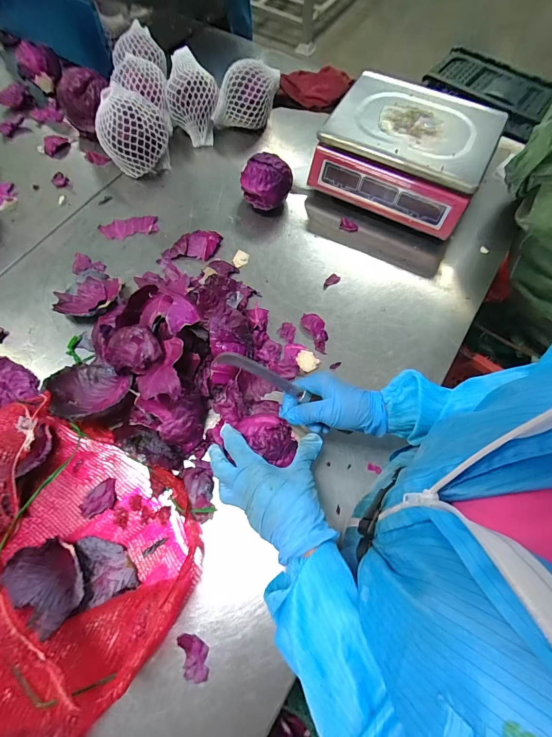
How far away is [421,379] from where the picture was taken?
0.38 metres

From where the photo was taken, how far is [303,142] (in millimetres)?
801

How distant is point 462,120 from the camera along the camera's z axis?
63.1cm

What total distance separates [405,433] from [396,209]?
0.45 m

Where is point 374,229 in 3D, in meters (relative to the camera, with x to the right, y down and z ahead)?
(0.198, -0.277, 0.695)

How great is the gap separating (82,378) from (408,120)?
0.73 m

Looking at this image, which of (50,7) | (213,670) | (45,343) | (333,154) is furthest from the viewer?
(50,7)

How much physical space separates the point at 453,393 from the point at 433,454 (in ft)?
0.35

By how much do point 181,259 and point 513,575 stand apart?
25.19 inches

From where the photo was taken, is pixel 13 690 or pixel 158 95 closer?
pixel 13 690

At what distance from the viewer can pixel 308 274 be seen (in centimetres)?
63.8

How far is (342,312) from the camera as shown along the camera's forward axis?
0.61 m

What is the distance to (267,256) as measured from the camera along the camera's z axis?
0.66 metres

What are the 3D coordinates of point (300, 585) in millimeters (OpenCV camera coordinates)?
(21, 189, 302)

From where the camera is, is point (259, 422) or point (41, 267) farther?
point (41, 267)

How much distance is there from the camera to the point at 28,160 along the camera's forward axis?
730 millimetres

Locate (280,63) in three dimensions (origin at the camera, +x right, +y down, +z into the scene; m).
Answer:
(0.011, -0.787, 0.897)

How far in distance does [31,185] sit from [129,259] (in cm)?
28.6

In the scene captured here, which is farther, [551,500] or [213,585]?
[213,585]

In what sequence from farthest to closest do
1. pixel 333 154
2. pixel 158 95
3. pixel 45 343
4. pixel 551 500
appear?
pixel 158 95
pixel 333 154
pixel 45 343
pixel 551 500

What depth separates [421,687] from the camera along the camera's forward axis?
0.564 feet

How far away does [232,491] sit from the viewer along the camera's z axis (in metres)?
0.39

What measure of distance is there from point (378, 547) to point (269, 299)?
43.3 cm
